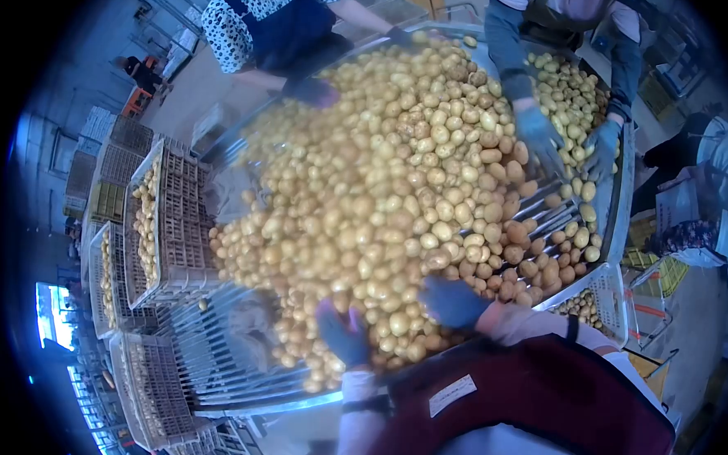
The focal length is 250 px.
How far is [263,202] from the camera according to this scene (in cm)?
65.6

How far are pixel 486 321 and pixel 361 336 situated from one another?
27.2 centimetres

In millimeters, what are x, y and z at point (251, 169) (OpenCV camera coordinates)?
(-352, -181, 715)

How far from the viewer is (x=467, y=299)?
417 millimetres

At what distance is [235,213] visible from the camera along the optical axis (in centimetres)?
70.4

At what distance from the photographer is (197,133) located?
56.91 inches

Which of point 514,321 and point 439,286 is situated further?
point 439,286

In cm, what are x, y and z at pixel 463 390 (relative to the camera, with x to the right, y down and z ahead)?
(11.3, 19.2, 23.4)

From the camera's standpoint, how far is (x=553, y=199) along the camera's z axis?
0.474m

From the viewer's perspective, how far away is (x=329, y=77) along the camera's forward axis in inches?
27.62

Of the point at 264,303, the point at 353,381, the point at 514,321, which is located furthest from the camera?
the point at 264,303

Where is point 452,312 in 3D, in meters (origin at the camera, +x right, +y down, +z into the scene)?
(0.163, 0.159, 0.430)

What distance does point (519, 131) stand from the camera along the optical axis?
0.490m

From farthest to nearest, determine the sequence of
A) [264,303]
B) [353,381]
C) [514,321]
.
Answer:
[264,303], [353,381], [514,321]

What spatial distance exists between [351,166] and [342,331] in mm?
380

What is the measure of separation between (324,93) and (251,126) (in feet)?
1.017

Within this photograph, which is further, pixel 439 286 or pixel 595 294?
pixel 595 294

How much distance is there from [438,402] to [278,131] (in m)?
0.822

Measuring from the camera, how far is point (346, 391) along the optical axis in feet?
1.421

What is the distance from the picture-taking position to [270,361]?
24.11 inches

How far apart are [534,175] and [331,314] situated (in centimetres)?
58.5

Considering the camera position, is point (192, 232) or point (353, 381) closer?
point (353, 381)

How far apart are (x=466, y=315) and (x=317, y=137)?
23.06 inches
